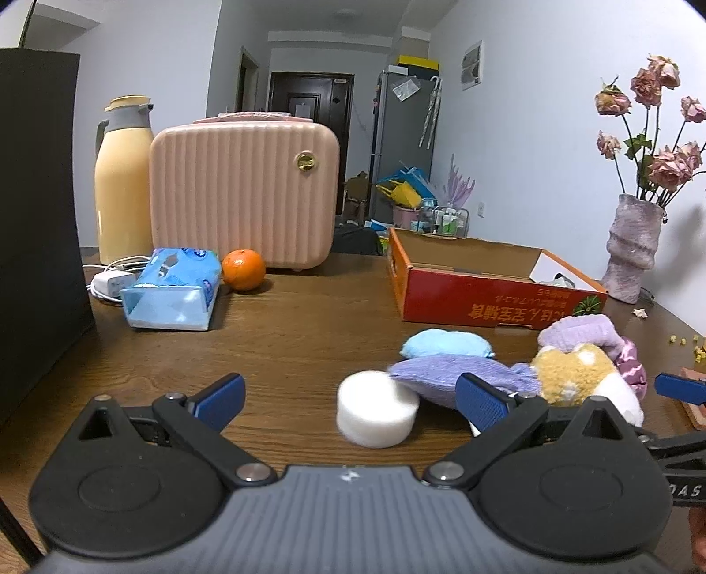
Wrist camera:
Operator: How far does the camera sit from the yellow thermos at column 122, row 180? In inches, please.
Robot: Roughly 17.0 inches
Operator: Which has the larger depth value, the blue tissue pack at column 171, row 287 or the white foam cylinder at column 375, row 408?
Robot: The blue tissue pack
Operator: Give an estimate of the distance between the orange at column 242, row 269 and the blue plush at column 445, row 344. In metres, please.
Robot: Roughly 0.274 metres
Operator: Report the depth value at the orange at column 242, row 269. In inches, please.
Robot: Roughly 16.6 inches
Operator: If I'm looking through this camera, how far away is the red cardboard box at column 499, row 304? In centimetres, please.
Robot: Roughly 39.3 centimetres
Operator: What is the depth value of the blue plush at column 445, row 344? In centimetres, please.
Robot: Roughly 30.4 centimetres
